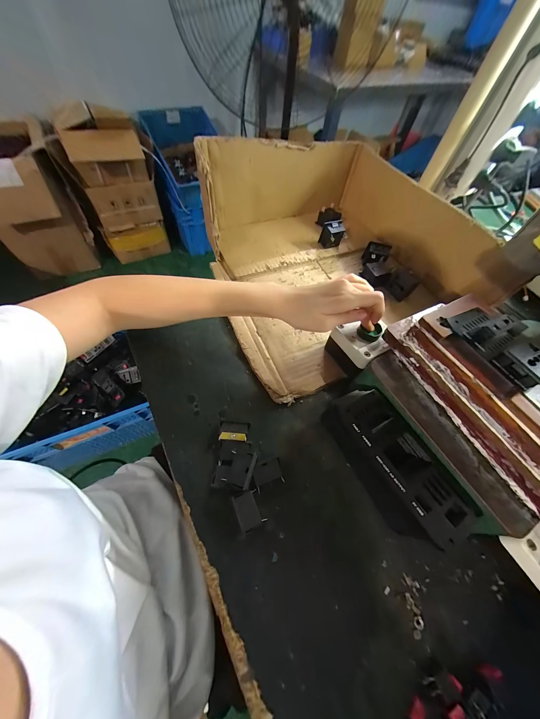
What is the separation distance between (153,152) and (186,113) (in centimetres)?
26.3

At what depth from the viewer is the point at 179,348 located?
1.090ft

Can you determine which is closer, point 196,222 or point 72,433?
point 72,433

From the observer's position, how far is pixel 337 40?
107.1 cm

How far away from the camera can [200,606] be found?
285 mm

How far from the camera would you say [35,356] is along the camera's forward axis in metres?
0.212

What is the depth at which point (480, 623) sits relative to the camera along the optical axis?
8.62 inches

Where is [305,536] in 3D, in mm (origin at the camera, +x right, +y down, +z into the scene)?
(36, 181, 245)

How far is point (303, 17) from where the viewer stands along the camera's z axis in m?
0.885

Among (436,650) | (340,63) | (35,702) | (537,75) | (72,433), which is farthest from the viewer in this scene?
(340,63)

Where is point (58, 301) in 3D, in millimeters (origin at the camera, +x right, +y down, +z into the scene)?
(-216, -59, 244)

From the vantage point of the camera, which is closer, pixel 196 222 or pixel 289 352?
pixel 289 352

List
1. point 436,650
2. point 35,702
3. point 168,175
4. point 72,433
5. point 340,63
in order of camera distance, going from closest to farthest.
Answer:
point 35,702 < point 436,650 < point 72,433 < point 168,175 < point 340,63

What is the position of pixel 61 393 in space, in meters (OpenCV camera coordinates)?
(-0.683, 0.111, 0.785)

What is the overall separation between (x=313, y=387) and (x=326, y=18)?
1.505 metres

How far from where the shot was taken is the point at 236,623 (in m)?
0.206

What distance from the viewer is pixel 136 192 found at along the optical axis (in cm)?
107.6

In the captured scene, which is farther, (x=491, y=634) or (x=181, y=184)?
(x=181, y=184)

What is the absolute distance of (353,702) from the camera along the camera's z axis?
189 millimetres

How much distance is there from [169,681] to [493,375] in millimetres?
450

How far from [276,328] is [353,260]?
240 millimetres

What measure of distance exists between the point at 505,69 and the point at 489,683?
0.706 meters

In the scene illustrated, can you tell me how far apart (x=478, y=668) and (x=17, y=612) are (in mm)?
351
